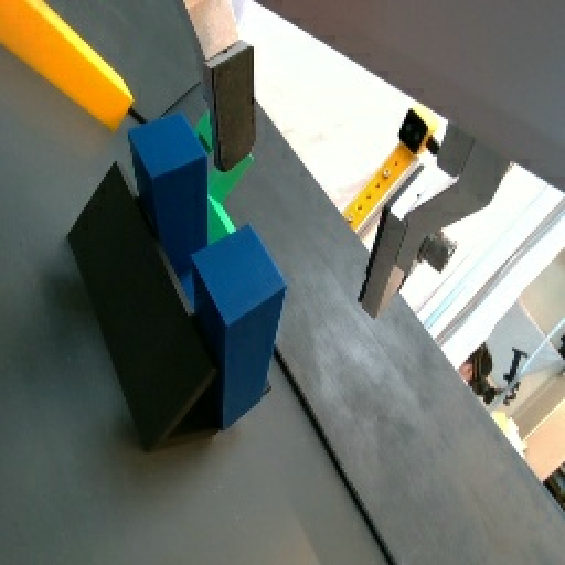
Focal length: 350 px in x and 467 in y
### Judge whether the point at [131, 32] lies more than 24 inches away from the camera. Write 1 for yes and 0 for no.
0

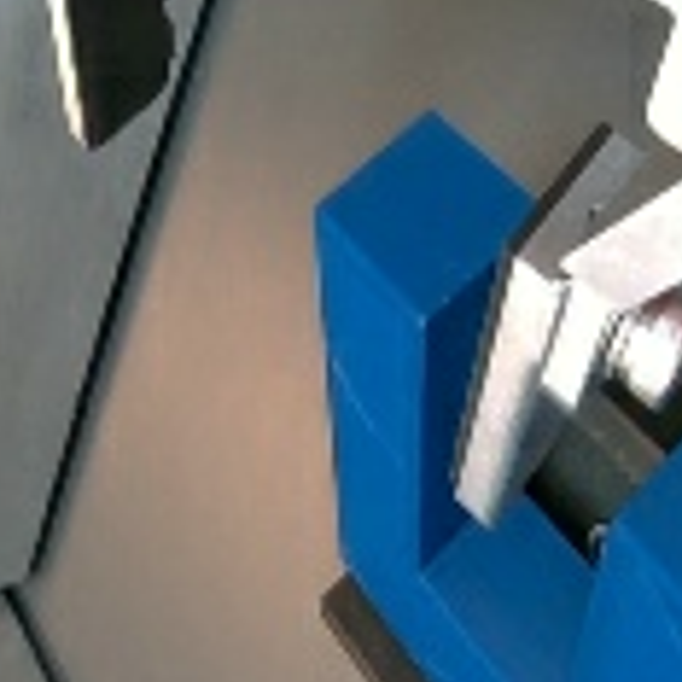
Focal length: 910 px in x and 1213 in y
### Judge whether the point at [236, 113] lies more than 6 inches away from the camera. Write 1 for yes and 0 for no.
1

